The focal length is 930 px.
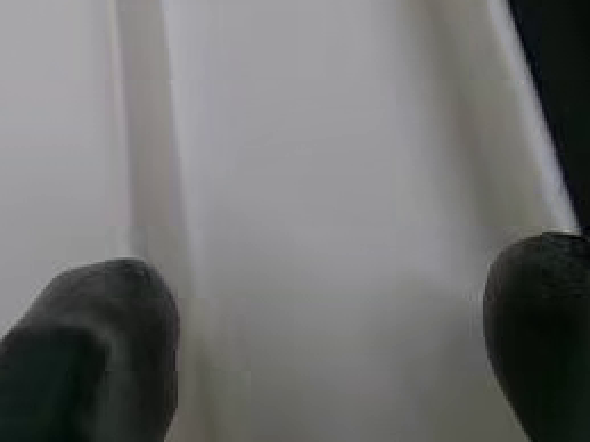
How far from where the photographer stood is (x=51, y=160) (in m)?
0.154

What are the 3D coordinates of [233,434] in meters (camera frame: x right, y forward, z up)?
(-0.008, 0.124, -0.028)

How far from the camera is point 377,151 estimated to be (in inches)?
5.55

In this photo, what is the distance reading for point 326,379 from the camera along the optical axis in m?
0.126

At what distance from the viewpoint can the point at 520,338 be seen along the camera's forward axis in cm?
9.5

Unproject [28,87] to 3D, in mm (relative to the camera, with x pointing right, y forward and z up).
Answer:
(-47, 163, 24)

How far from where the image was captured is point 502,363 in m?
0.100

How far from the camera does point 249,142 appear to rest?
5.79 inches

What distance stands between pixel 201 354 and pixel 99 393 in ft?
0.194

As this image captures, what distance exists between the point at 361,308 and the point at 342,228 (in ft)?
0.043

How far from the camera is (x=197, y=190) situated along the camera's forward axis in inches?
5.70

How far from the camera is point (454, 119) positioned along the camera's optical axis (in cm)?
14.0

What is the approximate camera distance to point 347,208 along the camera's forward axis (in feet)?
0.453

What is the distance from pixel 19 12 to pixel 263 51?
0.051m

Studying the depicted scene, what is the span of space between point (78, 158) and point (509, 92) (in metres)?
0.070

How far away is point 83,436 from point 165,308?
0.097ft

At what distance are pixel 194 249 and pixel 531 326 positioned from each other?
0.200 feet

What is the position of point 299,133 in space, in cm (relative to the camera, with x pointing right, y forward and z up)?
(0.1, 14.6, 1.4)
